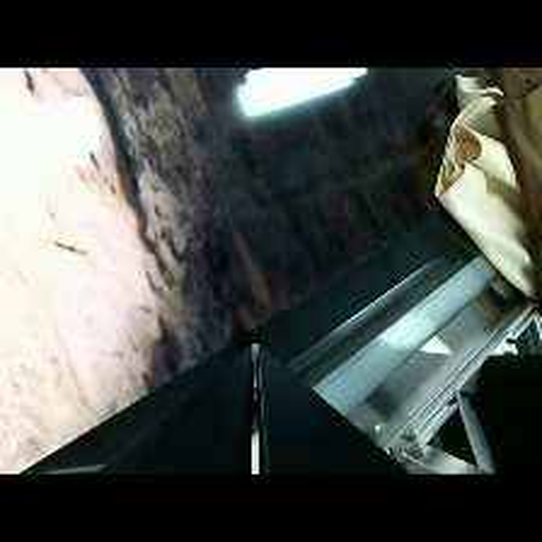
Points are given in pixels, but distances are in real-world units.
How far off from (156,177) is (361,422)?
290mm

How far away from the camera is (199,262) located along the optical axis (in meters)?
0.441

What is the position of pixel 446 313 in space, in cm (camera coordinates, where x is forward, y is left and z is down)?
(63.8, -21.3, 3.6)

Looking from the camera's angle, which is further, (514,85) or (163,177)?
(514,85)

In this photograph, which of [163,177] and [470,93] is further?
[470,93]

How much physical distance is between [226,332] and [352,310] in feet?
0.513

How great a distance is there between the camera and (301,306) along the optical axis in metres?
0.512

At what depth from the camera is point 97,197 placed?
0.390 metres

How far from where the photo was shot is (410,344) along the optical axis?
587mm

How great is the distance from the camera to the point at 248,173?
483mm

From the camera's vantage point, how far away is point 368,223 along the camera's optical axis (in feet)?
1.917

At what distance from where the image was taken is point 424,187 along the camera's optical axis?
0.655 metres

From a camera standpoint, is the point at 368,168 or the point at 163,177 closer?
the point at 163,177

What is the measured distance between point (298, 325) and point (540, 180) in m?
0.376

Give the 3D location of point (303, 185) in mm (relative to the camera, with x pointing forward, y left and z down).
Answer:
(526, -46, -86)

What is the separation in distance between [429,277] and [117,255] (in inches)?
14.88

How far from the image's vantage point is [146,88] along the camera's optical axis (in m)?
0.424

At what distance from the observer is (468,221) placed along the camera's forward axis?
66.9 centimetres

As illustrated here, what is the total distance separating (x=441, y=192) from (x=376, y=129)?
0.362 ft

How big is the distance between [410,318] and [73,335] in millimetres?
357

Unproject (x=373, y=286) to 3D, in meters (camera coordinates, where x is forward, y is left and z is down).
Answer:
(0.582, -0.121, 0.006)
